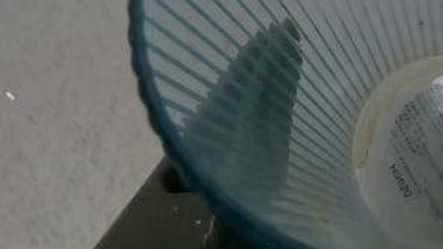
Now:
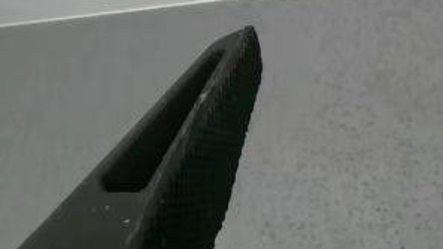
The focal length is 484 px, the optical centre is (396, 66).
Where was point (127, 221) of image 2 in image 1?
on the gripper
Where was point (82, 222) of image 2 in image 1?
on the gripper
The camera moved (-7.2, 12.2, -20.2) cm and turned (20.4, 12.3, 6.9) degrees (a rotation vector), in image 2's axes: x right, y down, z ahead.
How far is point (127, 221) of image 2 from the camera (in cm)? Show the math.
Match in image 1: it moves with the camera, so can't triangulate
Depth by eye: about 6.8 cm
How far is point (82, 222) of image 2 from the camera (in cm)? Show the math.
Match in image 1: it moves with the camera, so can't triangulate
Depth by eye: about 6.8 cm
